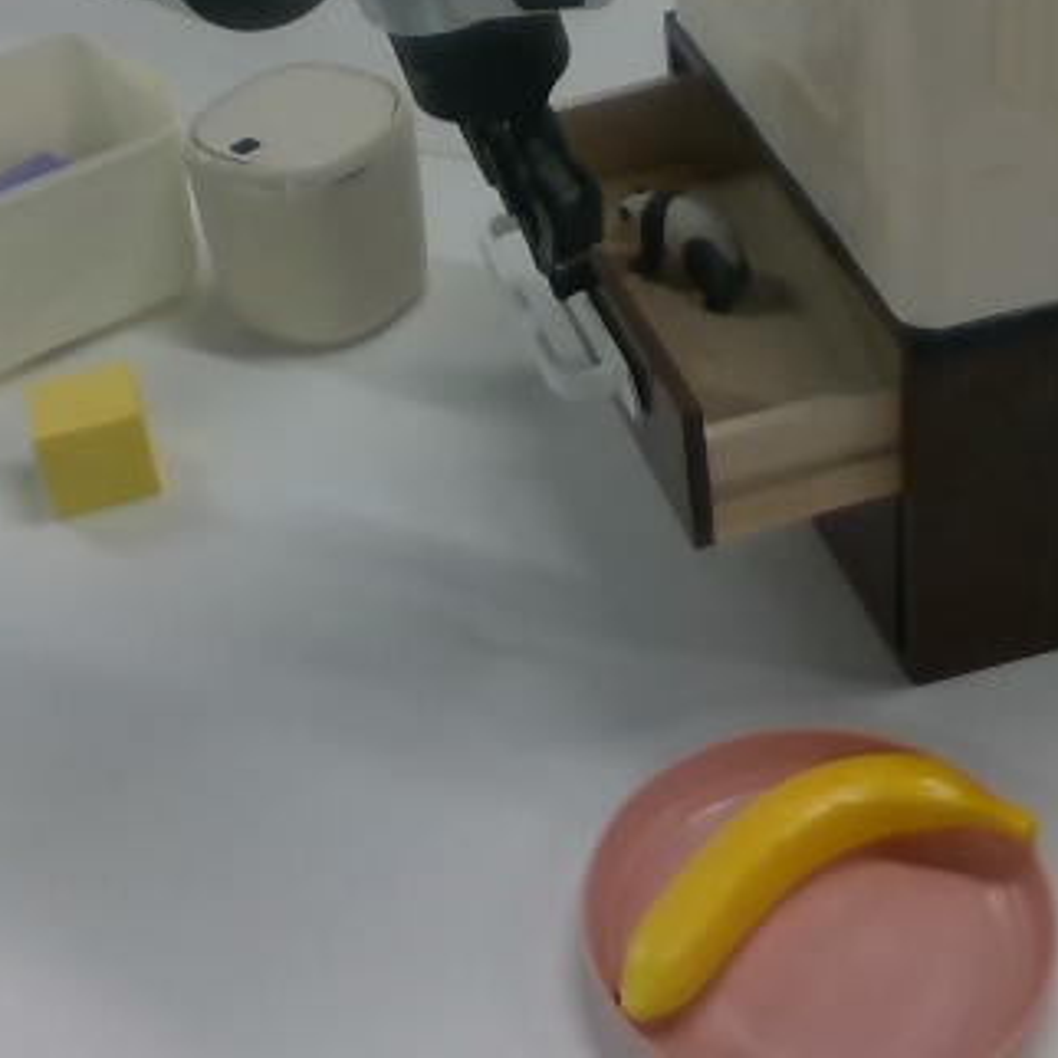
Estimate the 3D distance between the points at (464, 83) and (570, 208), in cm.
7.2
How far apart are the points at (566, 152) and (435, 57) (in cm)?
9.3
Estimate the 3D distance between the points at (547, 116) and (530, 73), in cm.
2.4
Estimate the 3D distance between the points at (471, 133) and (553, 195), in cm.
6.6
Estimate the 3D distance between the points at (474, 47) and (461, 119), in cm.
4.0
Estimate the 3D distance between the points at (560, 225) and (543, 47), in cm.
7.8
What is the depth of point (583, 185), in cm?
86.5
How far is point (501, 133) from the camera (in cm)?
88.1
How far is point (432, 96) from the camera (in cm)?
86.3
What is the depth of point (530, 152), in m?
0.874
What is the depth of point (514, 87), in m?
0.853
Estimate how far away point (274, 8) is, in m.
0.739
